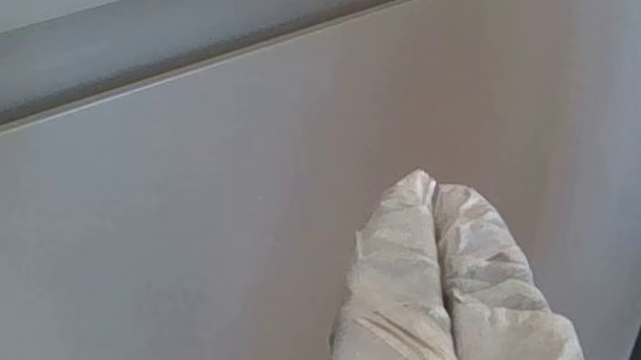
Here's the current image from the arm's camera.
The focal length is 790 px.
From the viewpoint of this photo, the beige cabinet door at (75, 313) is 30.6 cm away.
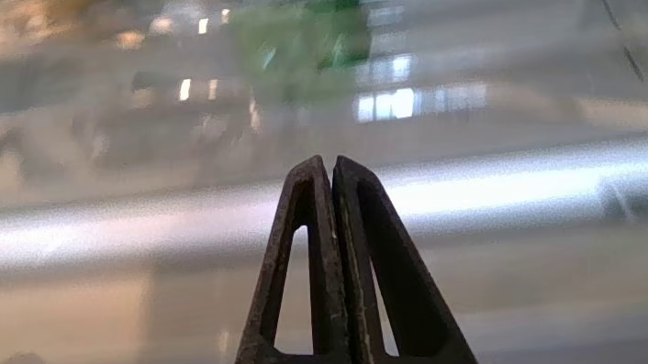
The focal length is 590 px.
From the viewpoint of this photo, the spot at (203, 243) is 35.1 cm away.
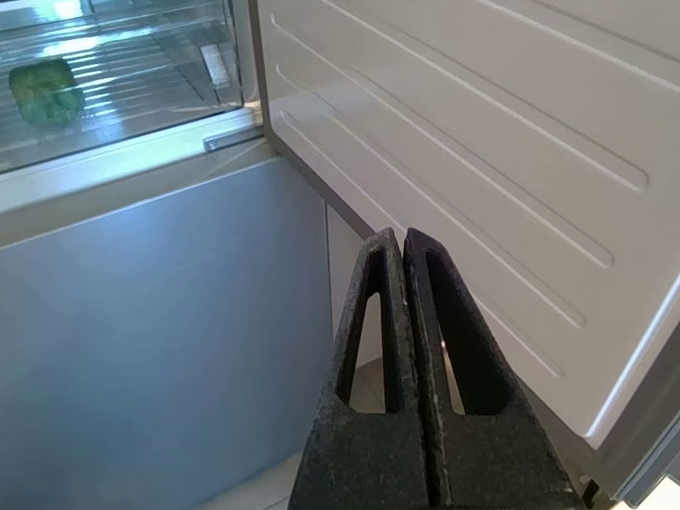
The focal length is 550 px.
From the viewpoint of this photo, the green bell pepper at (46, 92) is 63.8 cm away.
